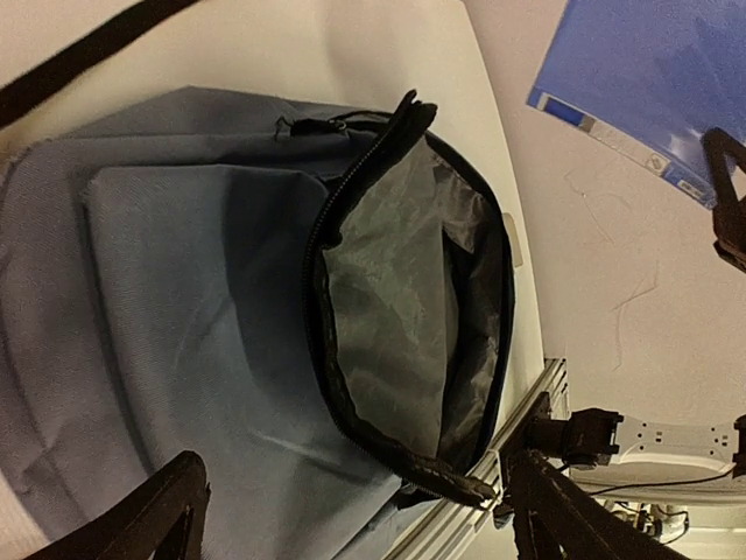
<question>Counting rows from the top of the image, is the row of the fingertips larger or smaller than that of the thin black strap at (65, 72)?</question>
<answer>larger</answer>
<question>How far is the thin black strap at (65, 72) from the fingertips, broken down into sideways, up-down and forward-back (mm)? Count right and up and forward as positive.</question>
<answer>[-182, +122, +146]</answer>
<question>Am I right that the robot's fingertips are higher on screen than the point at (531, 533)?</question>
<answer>yes</answer>
